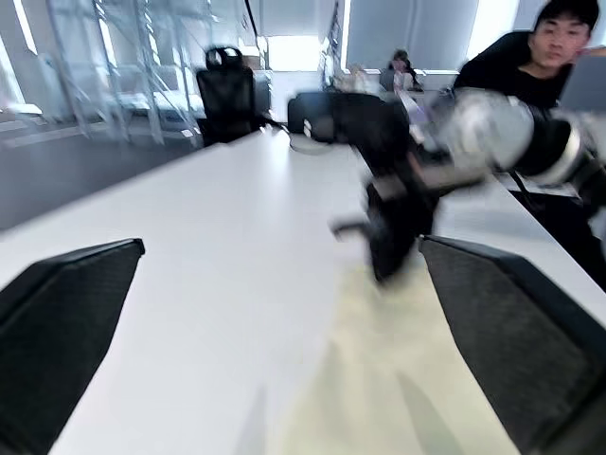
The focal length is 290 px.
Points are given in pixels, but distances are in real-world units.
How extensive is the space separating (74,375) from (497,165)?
1.112 ft

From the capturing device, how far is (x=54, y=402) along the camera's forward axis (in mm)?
60

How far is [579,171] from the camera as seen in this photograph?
0.294 m

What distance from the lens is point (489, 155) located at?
26.9cm

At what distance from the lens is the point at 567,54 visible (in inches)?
35.96

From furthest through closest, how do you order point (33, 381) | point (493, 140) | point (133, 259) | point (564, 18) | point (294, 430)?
point (564, 18) → point (493, 140) → point (294, 430) → point (133, 259) → point (33, 381)

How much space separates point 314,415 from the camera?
196 millimetres

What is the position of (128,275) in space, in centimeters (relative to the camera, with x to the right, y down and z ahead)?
(-5.3, 1.1, 8.9)

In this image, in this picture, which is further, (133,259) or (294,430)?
(294,430)

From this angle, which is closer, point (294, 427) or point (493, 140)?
point (294, 427)

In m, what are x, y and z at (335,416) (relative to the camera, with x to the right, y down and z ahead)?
(0.023, 0.120, 0.194)

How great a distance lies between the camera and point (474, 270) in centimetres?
6.9

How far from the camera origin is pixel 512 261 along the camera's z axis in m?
0.062

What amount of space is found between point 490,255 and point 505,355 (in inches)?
0.84

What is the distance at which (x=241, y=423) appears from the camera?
0.192m

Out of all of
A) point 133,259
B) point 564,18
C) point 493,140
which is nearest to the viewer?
point 133,259

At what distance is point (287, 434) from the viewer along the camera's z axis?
18.5 centimetres

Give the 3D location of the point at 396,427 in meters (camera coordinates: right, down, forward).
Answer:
(0.061, 0.122, 0.187)

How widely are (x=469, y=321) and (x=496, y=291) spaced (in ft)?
0.045

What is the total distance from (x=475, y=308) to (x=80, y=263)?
0.095 meters

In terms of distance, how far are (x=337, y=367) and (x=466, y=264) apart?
184 mm

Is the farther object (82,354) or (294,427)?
(294,427)
